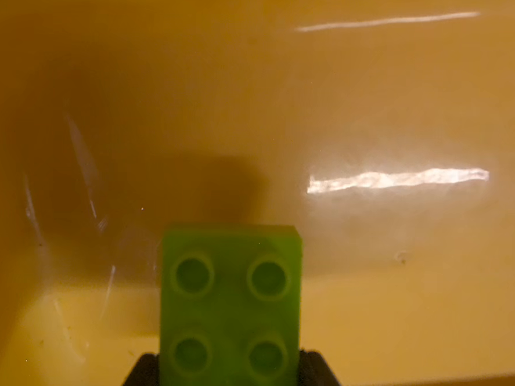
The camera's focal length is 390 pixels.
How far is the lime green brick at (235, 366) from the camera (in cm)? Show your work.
Physical size ≈ 3.0 cm
Edges: (160, 365), (296, 367)
Size in pixels = √((296 − 160)² + (367 − 365)²) = 136 px
Depth = focal length × physical size ÷ size in pixels = 390 × 3.0 ÷ 136 = 8.6 cm
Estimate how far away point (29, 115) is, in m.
0.10
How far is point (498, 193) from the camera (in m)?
0.11
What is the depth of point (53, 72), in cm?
9.2
